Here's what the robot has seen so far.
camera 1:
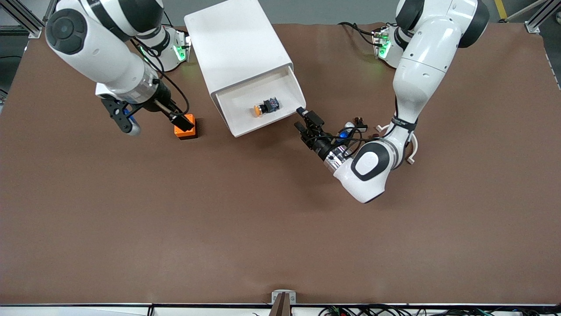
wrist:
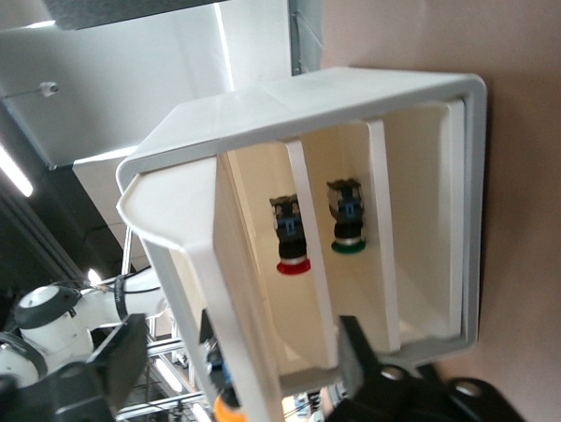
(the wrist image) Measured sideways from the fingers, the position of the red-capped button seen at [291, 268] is 4 centimetres right.
